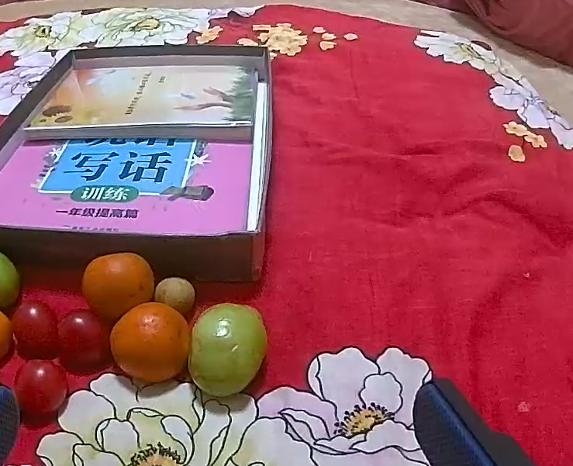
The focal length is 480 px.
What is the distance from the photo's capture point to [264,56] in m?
0.484

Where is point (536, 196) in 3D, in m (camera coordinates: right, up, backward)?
(0.202, 0.030, -0.343)

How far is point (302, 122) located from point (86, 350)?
268 millimetres

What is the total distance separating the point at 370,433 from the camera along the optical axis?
0.208m

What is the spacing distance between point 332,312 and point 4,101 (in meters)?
0.402

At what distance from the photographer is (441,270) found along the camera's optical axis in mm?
290

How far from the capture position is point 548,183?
1.160 feet

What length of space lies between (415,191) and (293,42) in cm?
28.0

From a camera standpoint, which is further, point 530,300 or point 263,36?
point 263,36

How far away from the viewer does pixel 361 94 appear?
447mm

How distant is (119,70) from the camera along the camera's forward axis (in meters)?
0.471

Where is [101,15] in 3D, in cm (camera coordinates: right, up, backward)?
(-25.6, 31.9, -59.8)

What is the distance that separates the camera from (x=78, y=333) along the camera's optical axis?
0.230 m

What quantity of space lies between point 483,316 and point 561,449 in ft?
0.305

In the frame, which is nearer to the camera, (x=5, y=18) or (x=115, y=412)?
(x=115, y=412)

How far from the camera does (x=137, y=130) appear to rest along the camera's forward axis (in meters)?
0.380

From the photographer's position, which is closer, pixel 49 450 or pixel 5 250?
pixel 49 450
